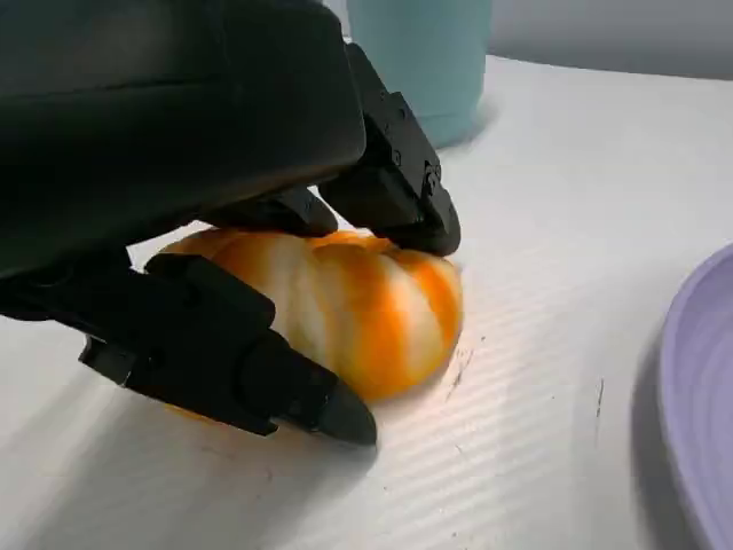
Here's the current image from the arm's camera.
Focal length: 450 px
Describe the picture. A black robotic hand is over a rounded orange-and-cream striped object on a white surface, with a teal container behind it and part of a purple dish at the right.
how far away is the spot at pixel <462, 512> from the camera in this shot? 4.9 inches.
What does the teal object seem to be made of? It seems to be made of plastic.
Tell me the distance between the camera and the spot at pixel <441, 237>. 6.0 inches.
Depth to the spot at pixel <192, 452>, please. 5.7 inches.
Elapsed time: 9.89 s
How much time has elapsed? 9.89 s
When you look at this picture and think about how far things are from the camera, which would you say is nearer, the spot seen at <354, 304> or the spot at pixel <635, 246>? The spot seen at <354, 304>.
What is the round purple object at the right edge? It looks like a purple plate or shallow bowl, only partly in view.
